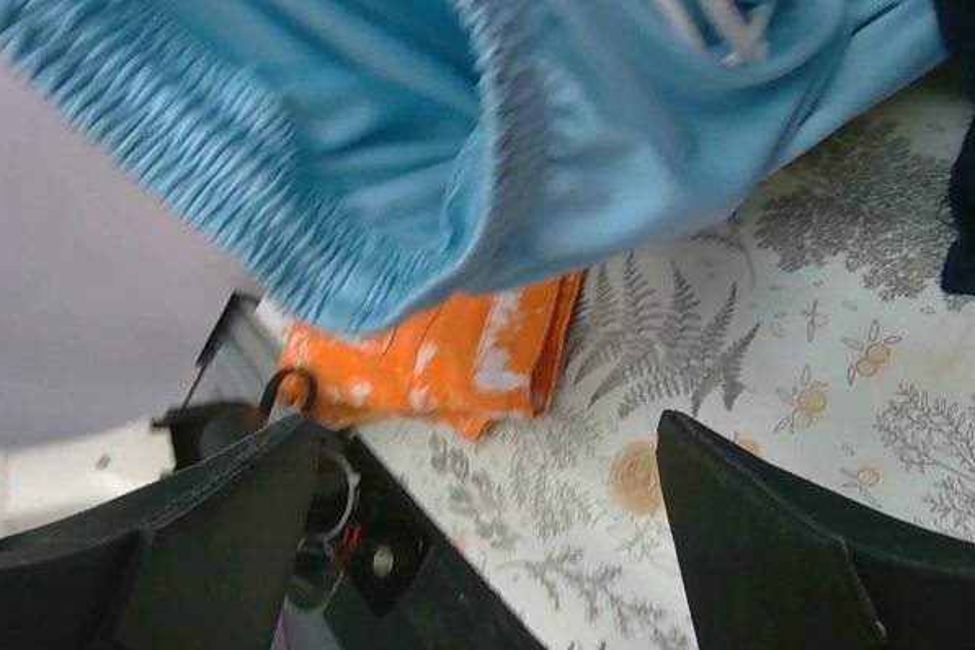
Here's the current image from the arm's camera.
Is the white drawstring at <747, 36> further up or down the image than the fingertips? Up
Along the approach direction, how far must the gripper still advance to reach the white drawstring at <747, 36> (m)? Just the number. 0.153
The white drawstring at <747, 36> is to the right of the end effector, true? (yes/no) Yes
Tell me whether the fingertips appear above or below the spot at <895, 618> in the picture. Above
